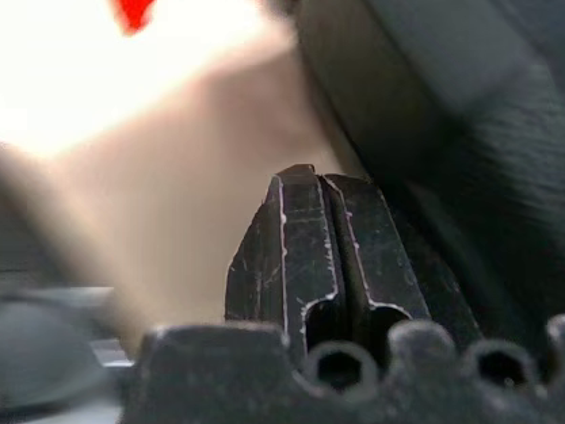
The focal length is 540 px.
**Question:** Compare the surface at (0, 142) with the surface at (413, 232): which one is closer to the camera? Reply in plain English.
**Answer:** Of the surface at (0, 142) and the surface at (413, 232), the camera is closer to the surface at (413, 232).

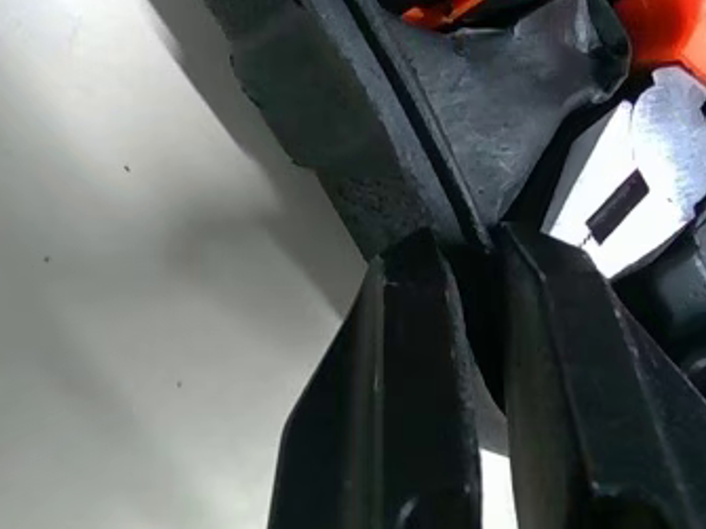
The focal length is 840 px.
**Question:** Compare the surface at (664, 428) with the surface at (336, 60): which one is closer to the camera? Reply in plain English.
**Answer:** Of the surface at (664, 428) and the surface at (336, 60), the camera is closer to the surface at (664, 428).

